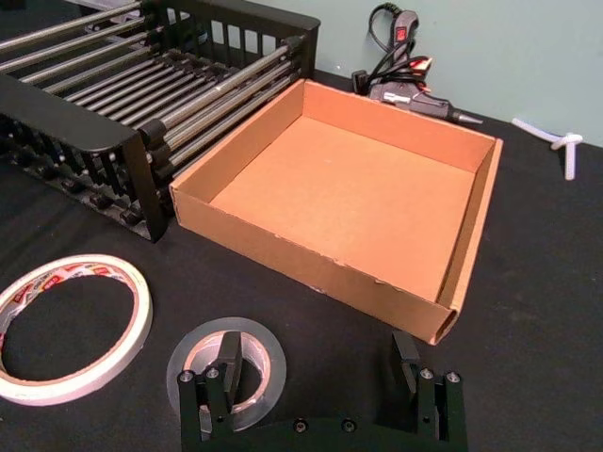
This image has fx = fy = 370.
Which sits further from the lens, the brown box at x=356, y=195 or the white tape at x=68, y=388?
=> the brown box
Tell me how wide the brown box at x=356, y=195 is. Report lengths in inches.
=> approximately 7.9 in
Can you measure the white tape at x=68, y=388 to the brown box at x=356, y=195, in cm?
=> approximately 23.8 cm
